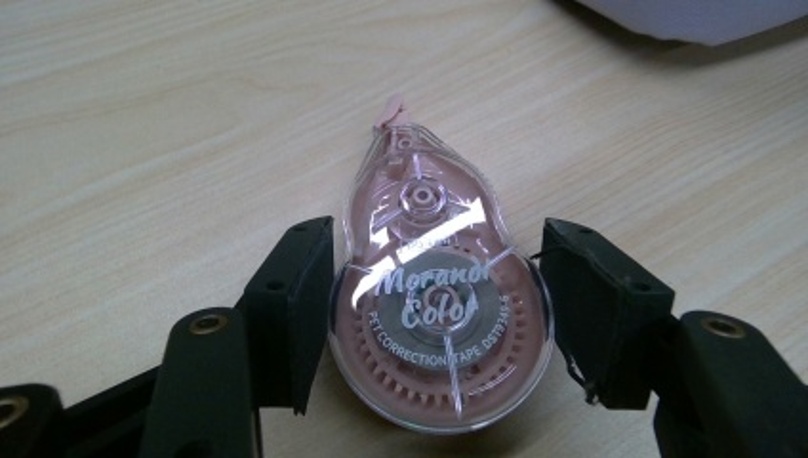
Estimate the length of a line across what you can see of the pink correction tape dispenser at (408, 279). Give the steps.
Physical size ≈ 4.4 cm
Edge pixels: (330, 324), (504, 225)
Size in the image = √((504 − 330)² + (324 − 225)²) = 200 px
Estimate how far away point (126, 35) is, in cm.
16.8
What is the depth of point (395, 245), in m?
0.090
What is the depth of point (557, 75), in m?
0.158
